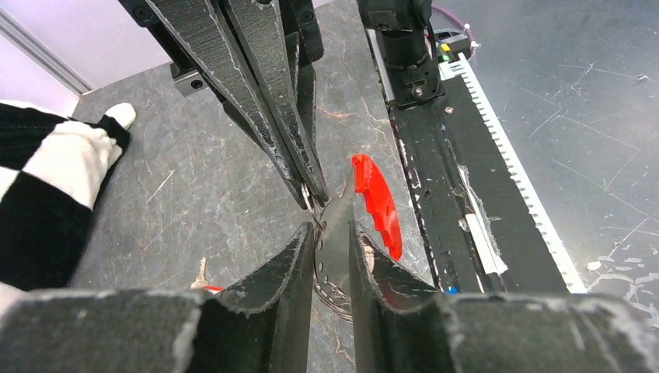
For the point at (208, 76) versus the point at (443, 251), closer to the camera is the point at (208, 76).
The distance between the camera and the point at (175, 54) comes out to 159 millimeters.
From the viewpoint of this photo, the point at (568, 130) is 394 millimeters away.
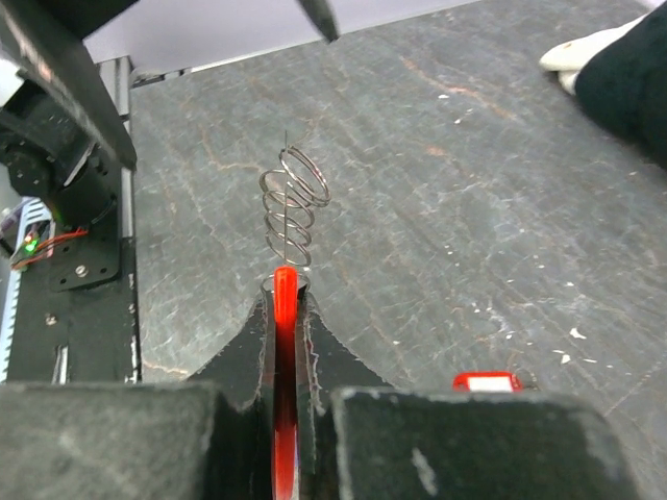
For the point at (403, 356) versus the point at (616, 126), closer to the camera is the point at (403, 356).
The distance between the camera and the point at (239, 360) comes out to 87 millimeters.
From the viewpoint of this photo, the point at (19, 155) is 344 millimeters away.
